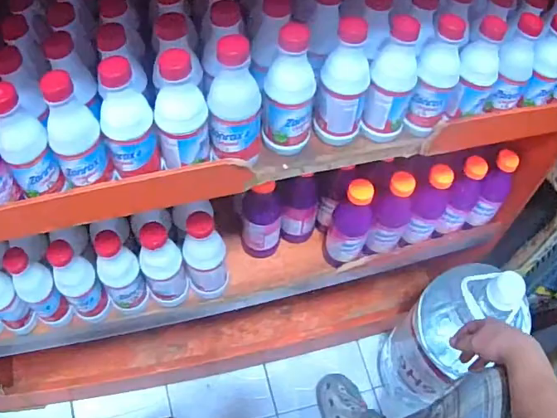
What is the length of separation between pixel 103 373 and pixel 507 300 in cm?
73.1

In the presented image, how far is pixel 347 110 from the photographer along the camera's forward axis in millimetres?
450

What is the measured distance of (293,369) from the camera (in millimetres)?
1012

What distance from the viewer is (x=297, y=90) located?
42.0 cm

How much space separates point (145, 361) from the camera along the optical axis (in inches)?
36.57

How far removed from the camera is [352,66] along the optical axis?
1.377 ft

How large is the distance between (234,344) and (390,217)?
438mm

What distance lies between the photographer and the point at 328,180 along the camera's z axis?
675 mm

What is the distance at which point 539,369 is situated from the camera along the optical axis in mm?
469

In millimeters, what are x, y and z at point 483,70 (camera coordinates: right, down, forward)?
(198, -132, 449)

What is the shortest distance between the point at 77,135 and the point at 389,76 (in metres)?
0.273

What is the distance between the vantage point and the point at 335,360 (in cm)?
102.0

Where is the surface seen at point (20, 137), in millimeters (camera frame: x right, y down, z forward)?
(-210, -58, 374)

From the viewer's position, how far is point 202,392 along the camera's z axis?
0.960m

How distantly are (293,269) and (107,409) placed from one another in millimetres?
518

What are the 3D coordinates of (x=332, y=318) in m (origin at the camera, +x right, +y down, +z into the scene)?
(0.106, 0.213, 0.974)
